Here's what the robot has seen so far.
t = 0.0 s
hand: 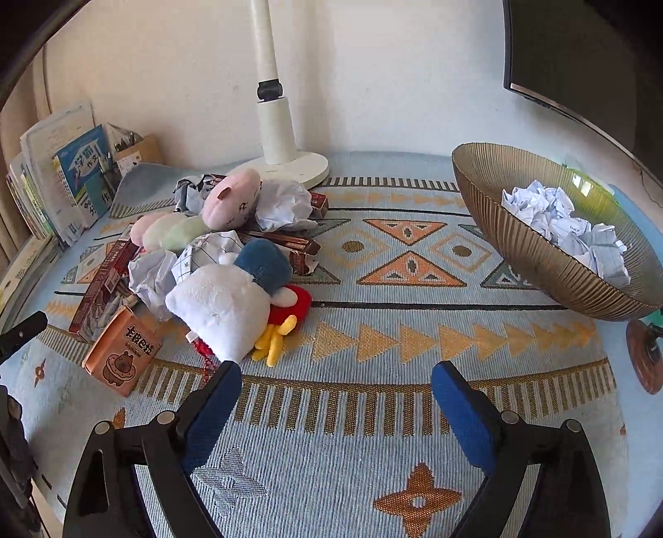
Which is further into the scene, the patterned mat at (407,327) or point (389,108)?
Point (389,108).
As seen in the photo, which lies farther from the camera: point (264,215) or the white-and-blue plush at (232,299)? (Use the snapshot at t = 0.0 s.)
Point (264,215).
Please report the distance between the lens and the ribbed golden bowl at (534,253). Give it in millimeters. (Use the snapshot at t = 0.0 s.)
120 millimetres.
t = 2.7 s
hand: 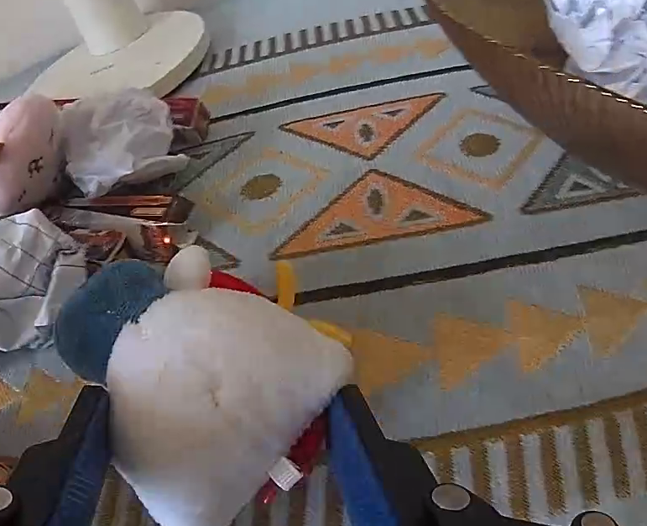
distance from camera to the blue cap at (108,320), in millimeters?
134 millimetres.
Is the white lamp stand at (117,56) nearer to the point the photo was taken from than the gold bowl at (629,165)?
No.
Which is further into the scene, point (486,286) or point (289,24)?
Point (289,24).
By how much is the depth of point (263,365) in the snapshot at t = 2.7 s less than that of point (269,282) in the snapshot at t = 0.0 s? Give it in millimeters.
37 millimetres.
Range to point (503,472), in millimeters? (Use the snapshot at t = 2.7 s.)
134 millimetres.
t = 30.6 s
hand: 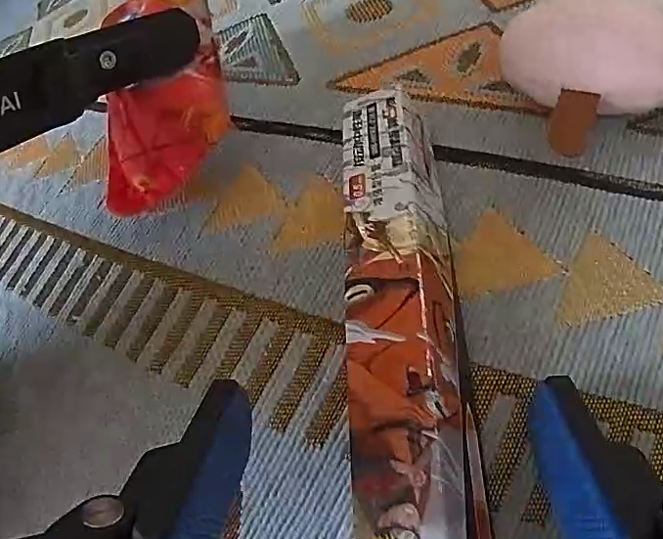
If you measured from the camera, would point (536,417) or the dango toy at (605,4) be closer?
Point (536,417).
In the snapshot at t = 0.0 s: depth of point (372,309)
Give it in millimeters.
176 millimetres.
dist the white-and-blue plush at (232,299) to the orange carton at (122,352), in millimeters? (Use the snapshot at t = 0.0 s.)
97 millimetres.
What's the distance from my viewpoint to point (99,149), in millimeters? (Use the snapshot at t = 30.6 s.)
230 millimetres.
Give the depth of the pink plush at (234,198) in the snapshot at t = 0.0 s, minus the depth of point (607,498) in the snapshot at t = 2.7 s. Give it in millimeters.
41 millimetres.
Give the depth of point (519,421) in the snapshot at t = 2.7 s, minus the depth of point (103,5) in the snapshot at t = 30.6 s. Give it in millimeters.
-170 millimetres.
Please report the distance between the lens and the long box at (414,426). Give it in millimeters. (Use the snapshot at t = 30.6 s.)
113 millimetres.
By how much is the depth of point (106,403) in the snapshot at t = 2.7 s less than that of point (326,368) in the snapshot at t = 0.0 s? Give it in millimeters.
39 millimetres.
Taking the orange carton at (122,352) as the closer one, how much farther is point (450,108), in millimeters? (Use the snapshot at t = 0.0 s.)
171 millimetres.
